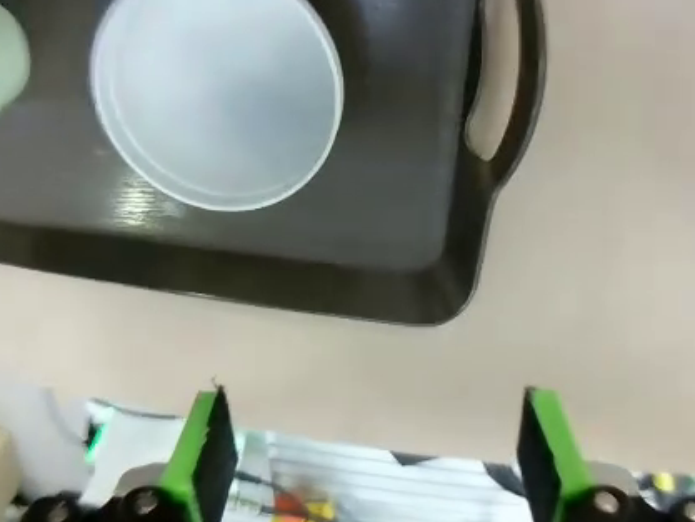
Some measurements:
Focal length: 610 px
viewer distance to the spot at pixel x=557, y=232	32 centimeters
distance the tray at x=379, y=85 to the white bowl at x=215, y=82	8 centimeters
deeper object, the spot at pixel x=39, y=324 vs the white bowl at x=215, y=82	the spot at pixel x=39, y=324
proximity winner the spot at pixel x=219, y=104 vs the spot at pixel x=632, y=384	the spot at pixel x=219, y=104
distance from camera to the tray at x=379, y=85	29 centimeters
